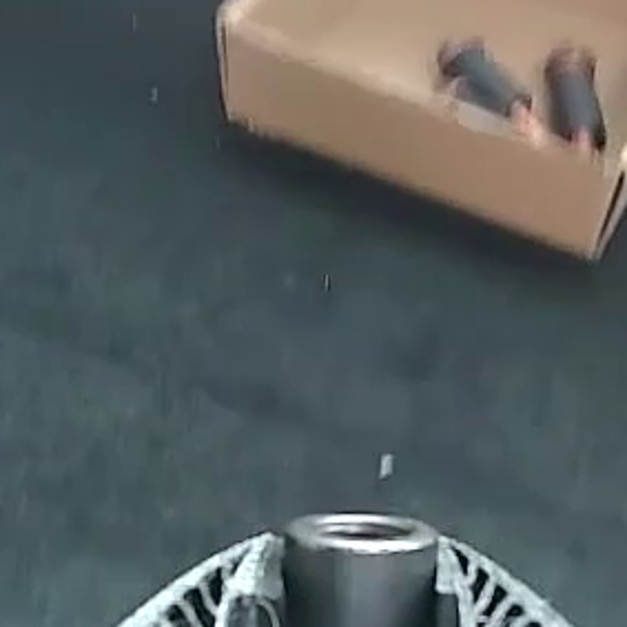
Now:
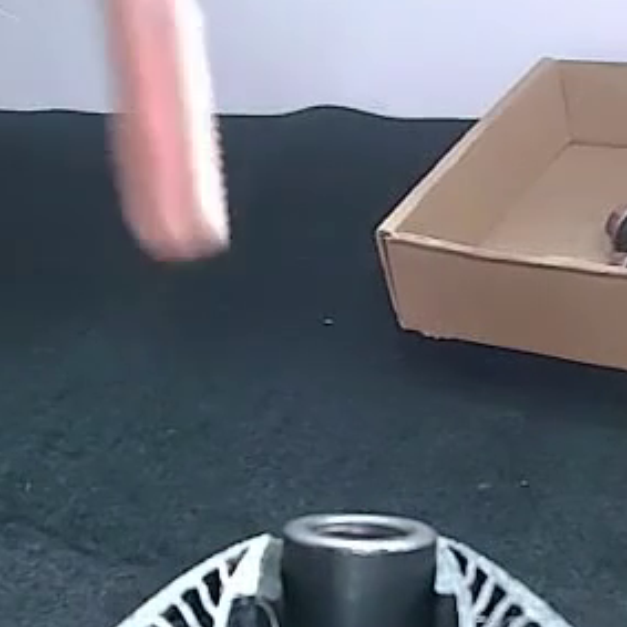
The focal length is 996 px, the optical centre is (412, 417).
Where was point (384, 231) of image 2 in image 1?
[224, 23]
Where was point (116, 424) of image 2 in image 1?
out of view
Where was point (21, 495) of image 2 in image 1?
out of view
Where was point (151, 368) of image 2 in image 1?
out of view
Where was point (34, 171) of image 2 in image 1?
out of view
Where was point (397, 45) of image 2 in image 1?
out of view
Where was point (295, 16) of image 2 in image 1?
out of view
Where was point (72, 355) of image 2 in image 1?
out of view
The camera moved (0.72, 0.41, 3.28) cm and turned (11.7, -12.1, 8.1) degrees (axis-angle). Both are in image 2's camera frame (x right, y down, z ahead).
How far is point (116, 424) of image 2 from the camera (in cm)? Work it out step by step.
In image 1: out of view, so can't triangulate
Depth by eye ≈ 35.3 cm
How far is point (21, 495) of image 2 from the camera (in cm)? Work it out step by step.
In image 1: out of view, so can't triangulate
Depth by eye ≈ 33.2 cm
